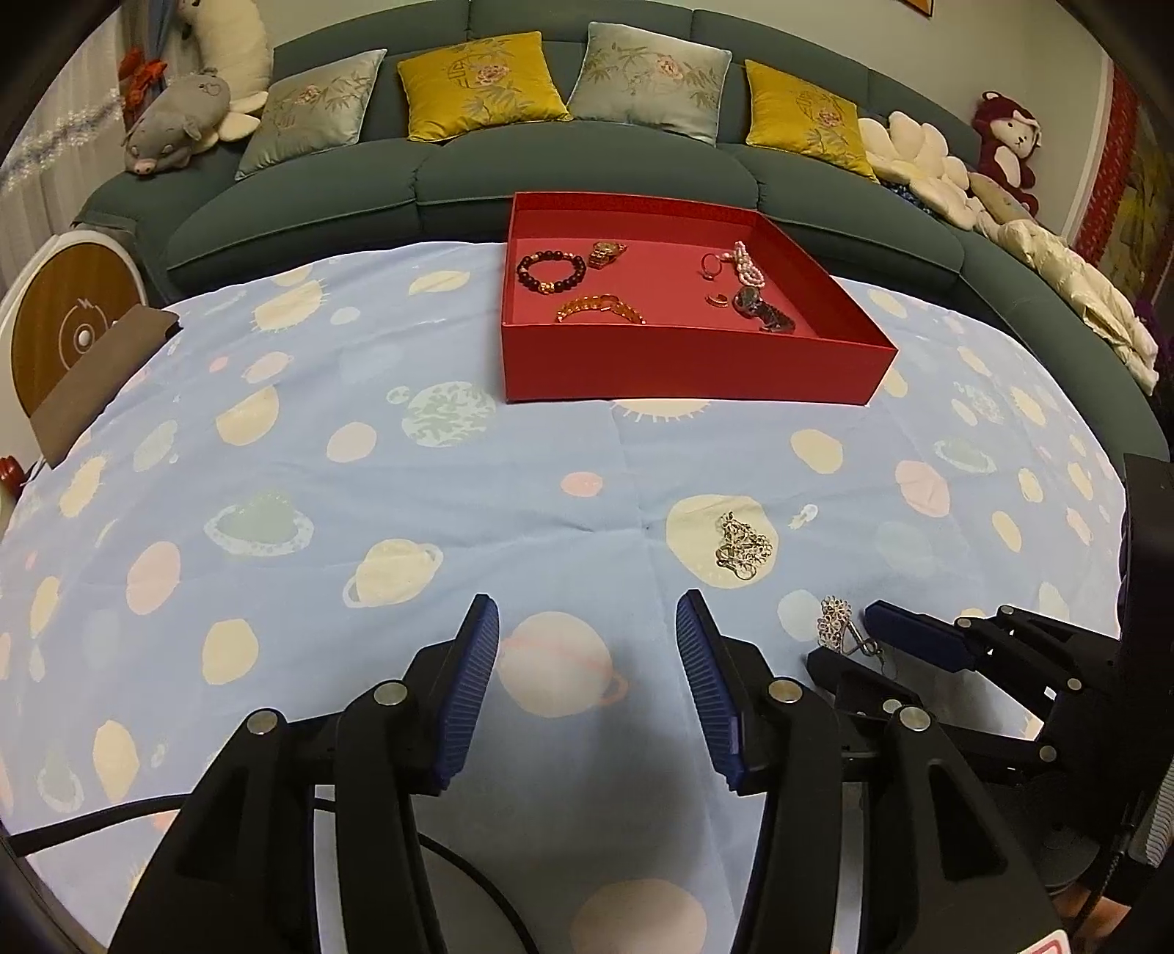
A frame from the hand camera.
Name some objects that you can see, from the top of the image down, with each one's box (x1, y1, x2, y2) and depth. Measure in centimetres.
1. red box: [501, 192, 897, 404]; 22.1 cm
2. amber bracelet: [555, 295, 646, 324]; 30.9 cm

